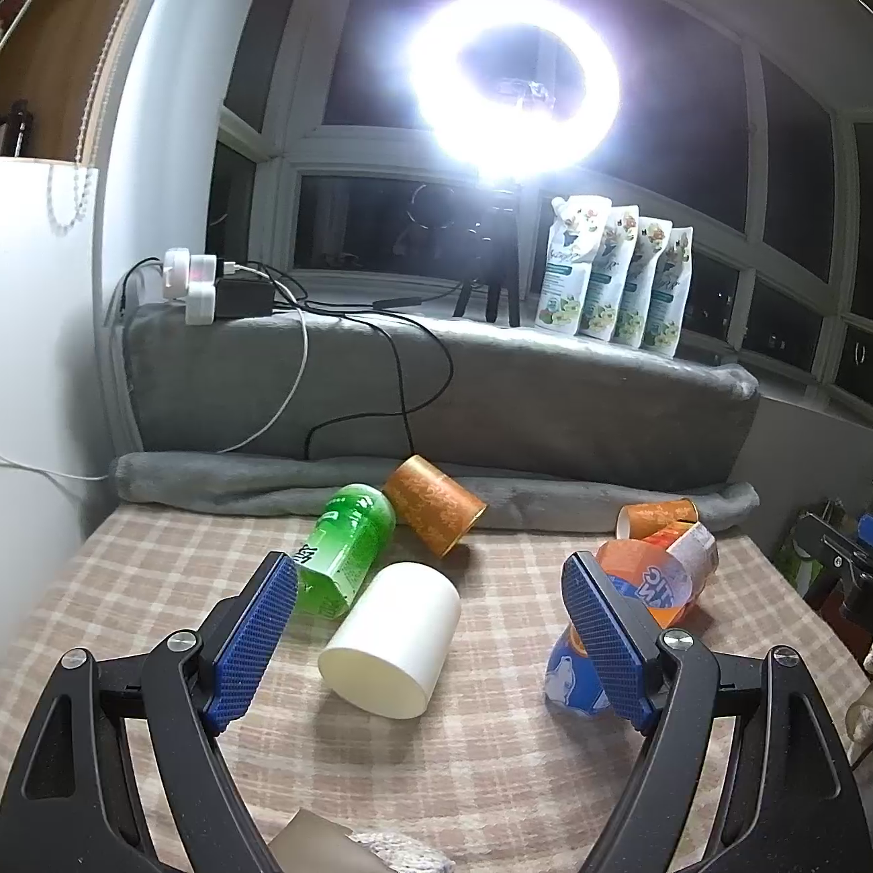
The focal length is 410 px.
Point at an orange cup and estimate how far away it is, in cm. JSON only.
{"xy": [439, 510], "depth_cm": 36.1}
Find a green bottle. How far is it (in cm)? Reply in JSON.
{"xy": [357, 522], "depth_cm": 34.3}
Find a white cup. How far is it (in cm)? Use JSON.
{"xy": [383, 659], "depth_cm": 20.7}
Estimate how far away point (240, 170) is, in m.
0.821
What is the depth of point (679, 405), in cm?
45.7
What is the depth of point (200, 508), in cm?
39.7
